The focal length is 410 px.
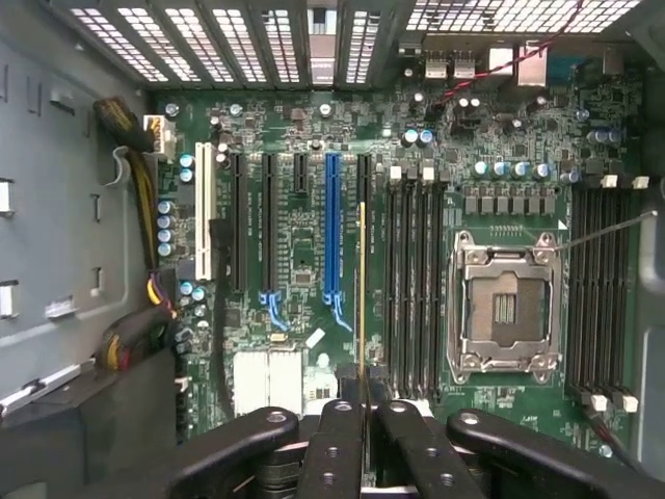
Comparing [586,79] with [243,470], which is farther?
[586,79]

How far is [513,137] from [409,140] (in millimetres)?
72

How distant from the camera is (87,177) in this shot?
204mm

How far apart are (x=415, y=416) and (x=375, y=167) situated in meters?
0.190

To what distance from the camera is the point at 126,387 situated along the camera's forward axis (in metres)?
0.194

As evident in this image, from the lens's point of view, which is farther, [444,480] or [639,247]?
[639,247]

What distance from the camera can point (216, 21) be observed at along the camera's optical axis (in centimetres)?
18.3

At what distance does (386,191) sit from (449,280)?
0.072 metres

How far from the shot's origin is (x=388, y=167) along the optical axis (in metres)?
0.270

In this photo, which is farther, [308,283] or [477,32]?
[308,283]

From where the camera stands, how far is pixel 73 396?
0.166m

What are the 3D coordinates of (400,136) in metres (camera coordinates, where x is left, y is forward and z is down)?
(-0.046, 0.270, -0.078)

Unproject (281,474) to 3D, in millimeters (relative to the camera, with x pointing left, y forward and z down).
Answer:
(12, 94, 51)

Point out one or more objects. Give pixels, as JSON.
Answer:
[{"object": "ram", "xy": [361, 301]}]

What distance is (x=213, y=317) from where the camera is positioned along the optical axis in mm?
269

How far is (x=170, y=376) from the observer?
0.246 metres

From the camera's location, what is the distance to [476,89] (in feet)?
0.877

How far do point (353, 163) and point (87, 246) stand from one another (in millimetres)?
162
